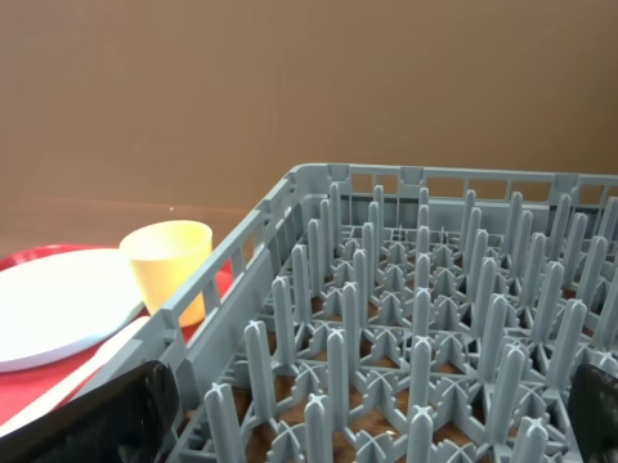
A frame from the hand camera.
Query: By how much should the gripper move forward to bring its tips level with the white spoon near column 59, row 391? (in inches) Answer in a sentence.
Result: Projected onto the approach axis, the distance from the fingertips to the white spoon near column 59, row 391 comes to 6.2 in.
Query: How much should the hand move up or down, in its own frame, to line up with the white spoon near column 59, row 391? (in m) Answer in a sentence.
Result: The up/down move of the end effector in its own frame that lines it up with the white spoon near column 59, row 391 is 0.168 m down.
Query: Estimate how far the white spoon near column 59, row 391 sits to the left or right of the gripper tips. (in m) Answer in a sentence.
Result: The sideways correction needed to align the end effector with the white spoon near column 59, row 391 is 0.233 m left.
